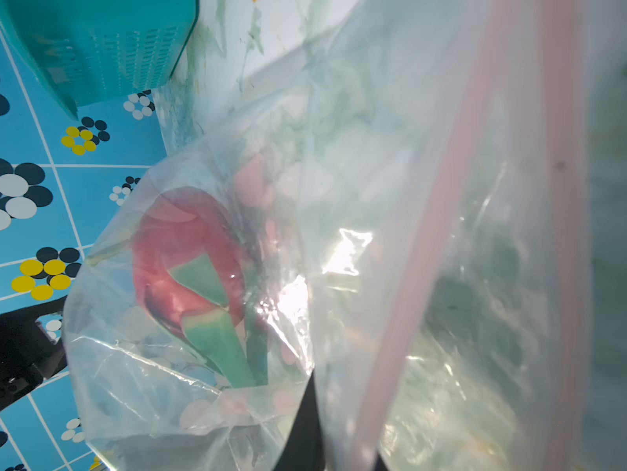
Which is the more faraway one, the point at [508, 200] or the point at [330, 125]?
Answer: The farther one is the point at [330, 125].
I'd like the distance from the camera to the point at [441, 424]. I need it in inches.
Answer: Its depth is about 3.9 inches.
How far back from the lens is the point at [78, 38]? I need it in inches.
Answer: I'd say 7.1 inches.
